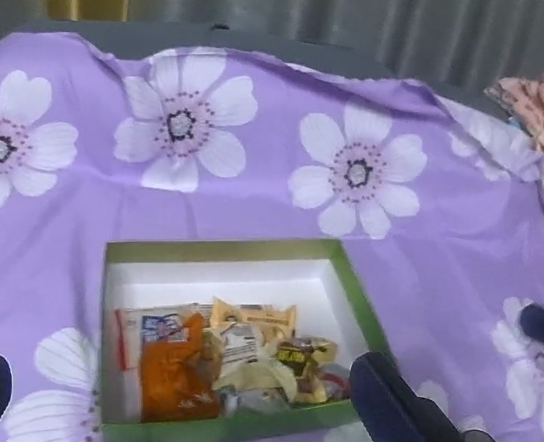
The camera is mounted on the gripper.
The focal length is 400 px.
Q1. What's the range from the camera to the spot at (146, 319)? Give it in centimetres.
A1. around 39.1 cm

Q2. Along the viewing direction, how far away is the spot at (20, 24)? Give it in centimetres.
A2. around 78.0 cm

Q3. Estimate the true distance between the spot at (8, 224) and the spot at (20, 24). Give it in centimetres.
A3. around 66.6 cm

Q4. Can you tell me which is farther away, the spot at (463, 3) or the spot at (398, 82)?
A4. the spot at (463, 3)

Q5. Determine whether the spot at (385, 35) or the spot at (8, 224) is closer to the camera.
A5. the spot at (8, 224)

